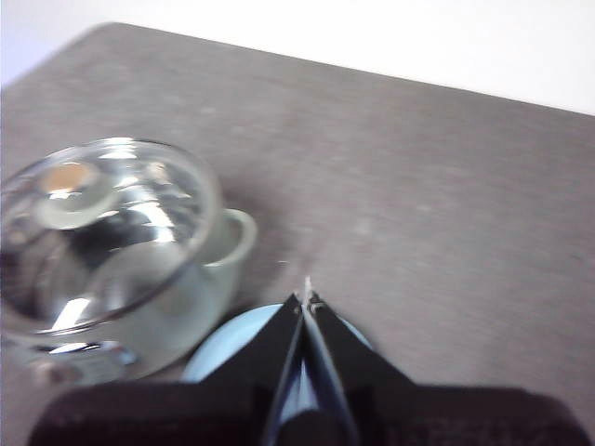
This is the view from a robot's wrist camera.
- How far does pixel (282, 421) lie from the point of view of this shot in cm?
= 8.4
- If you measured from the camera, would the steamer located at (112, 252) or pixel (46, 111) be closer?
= steamer located at (112, 252)
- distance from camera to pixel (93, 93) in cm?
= 78.8
